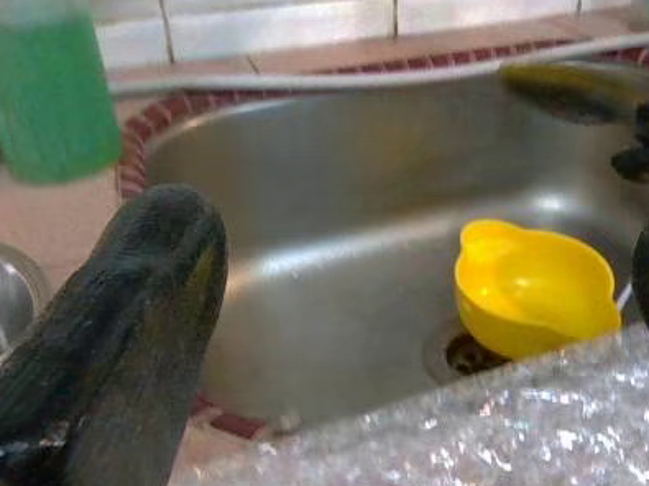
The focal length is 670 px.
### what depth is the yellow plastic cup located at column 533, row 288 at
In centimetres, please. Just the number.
45.8

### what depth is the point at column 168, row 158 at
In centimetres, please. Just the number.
43.5

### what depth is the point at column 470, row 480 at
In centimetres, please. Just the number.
16.5

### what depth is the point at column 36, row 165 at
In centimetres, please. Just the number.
35.3

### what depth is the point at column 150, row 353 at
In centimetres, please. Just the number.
7.4

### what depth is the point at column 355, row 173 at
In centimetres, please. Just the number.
52.1

